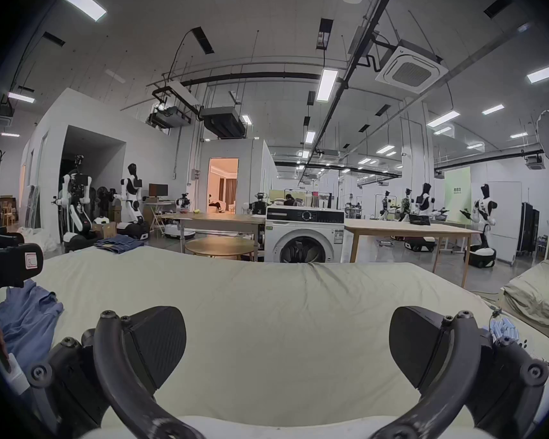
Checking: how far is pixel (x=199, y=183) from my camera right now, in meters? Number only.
6.332
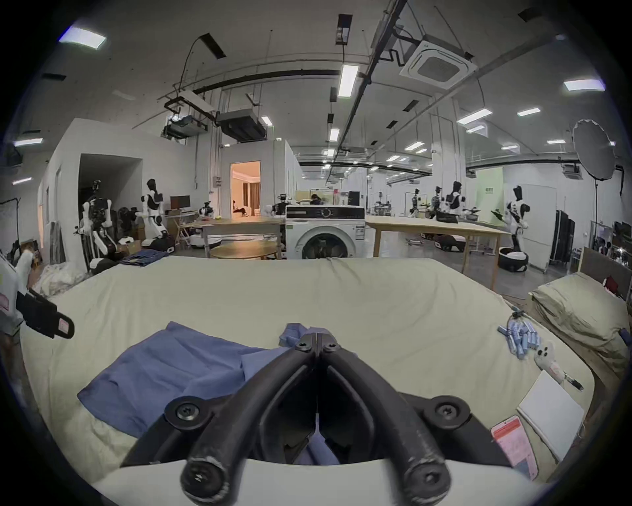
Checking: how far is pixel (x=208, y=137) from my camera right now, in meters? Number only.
4.734
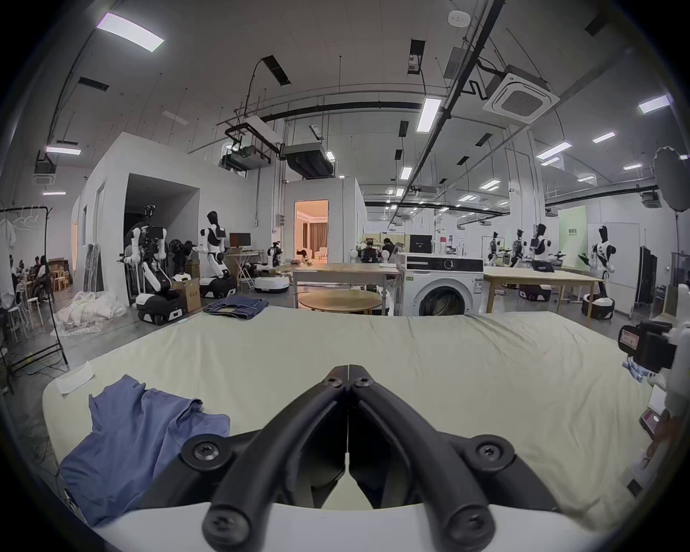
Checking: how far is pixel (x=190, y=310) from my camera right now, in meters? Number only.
2.339
